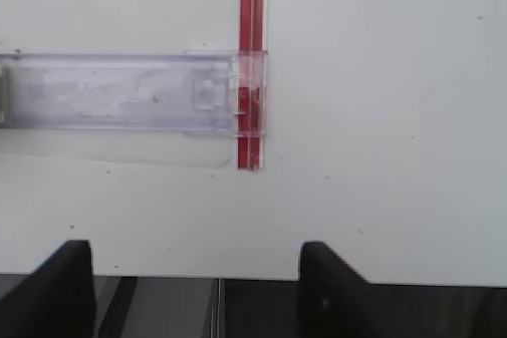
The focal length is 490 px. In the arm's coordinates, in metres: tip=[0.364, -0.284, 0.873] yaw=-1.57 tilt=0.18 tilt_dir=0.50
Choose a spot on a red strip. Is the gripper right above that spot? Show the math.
Red strip: at (249, 119)
Going straight down, the gripper lands at: (216, 161)
Gap right in the picture ≈ 0.015 m
Gap up in the picture ≈ 0.021 m
Picture right, in the arm's axes = (cos(yaw), sin(yaw)) = (cos(-1.57), sin(-1.57)) = (0.001, -1.000)
Picture up, in the arm's axes = (-sin(yaw), cos(yaw)) = (1.000, 0.001)
Move = gap right × picture right + gap up × picture up = 0.015 × (0.001, -1.000) + 0.021 × (1.000, 0.001) = (0.021, -0.015) m
Target = tip + move = (0.364, -0.284) + (0.021, -0.015) = (0.385, -0.299) m
Length of the move = √(0.021² + (-0.015)²) = 0.026 m
Lined up (within 0.02 m)? 0.026 ≥ 0.02, so no
